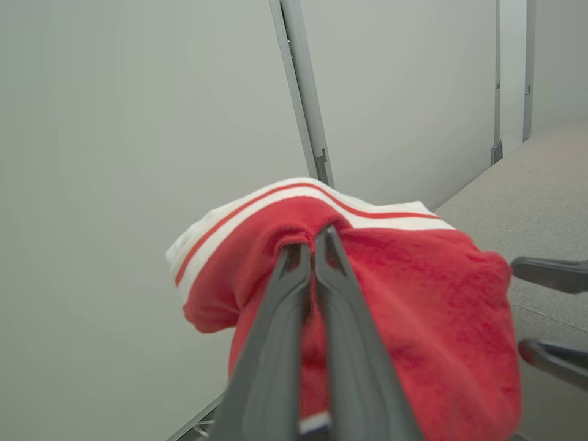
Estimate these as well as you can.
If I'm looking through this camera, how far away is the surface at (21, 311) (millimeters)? The surface at (21, 311) sits about 456 millimeters away.
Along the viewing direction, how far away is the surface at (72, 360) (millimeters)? Somewhere near 509 millimeters.
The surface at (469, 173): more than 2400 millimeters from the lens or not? no
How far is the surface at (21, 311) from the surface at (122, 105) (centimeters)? Best guess: 34.2 centimeters.
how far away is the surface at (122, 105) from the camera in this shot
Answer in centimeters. Roughly 48.0 centimeters from the viewpoint.
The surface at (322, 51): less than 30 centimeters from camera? no
